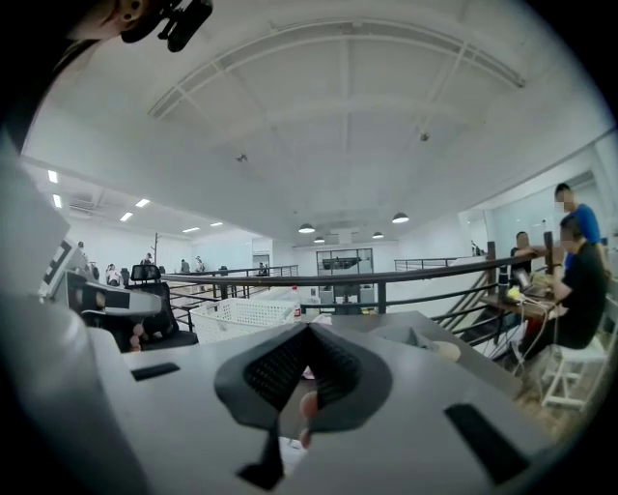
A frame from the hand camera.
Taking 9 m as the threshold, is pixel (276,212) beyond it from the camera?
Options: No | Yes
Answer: No
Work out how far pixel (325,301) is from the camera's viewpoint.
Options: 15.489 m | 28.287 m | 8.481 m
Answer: 8.481 m
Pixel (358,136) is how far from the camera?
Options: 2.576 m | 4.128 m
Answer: 2.576 m
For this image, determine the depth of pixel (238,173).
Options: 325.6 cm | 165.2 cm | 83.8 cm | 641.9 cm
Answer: 325.6 cm
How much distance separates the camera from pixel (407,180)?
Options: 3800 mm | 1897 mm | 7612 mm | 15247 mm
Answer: 3800 mm
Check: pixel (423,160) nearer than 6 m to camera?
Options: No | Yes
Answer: Yes
